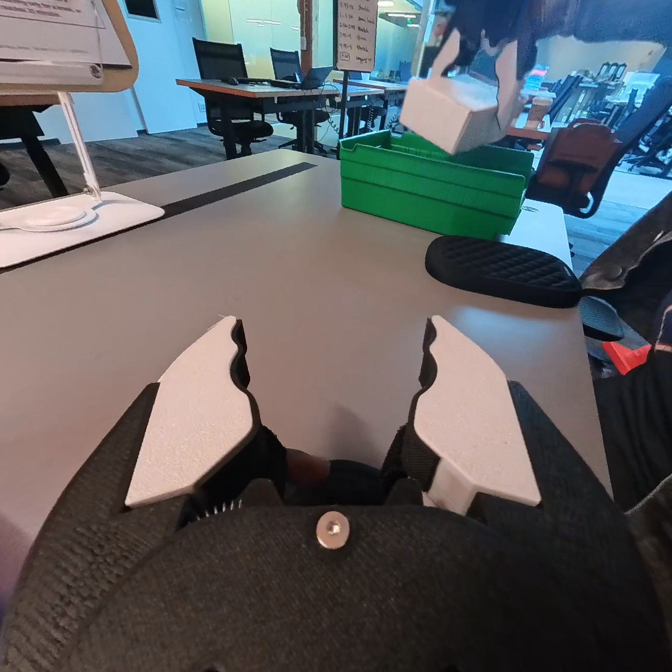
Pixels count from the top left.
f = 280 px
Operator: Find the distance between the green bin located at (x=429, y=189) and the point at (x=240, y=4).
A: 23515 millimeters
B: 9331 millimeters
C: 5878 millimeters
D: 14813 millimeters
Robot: C
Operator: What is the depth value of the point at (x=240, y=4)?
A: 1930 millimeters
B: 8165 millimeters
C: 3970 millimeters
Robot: C
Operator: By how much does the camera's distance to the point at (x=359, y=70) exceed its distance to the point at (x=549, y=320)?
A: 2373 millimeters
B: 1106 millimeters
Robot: B
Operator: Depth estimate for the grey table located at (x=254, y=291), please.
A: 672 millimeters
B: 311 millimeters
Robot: B
